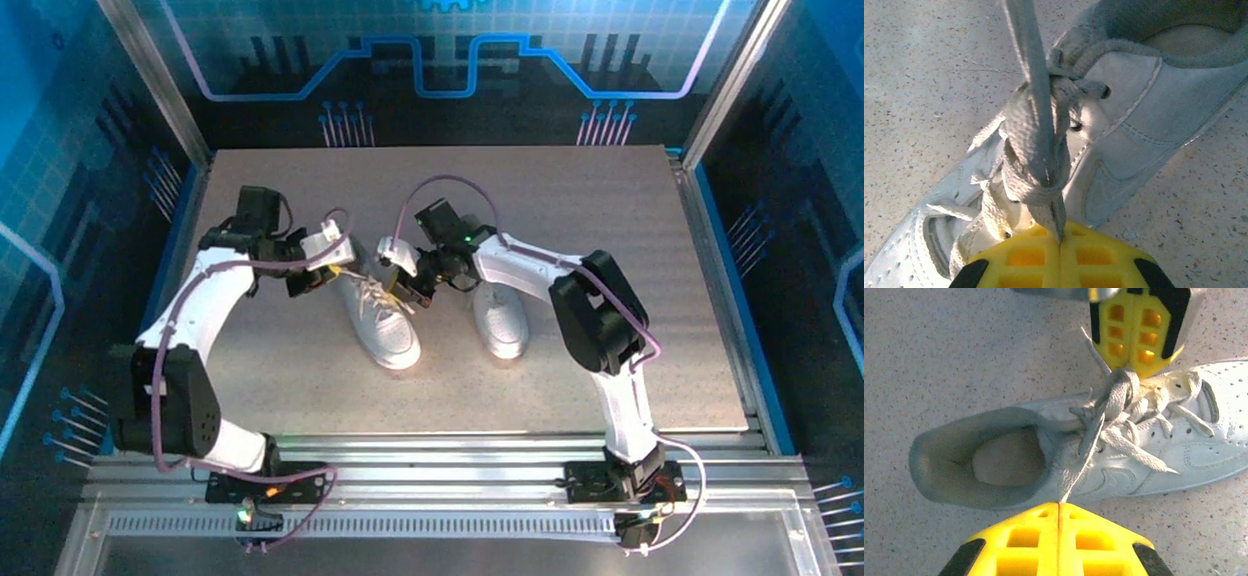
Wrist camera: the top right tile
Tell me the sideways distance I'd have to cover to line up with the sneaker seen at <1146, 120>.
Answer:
right: 2.8 cm
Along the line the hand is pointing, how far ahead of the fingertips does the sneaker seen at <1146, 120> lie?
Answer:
roughly 0.5 cm
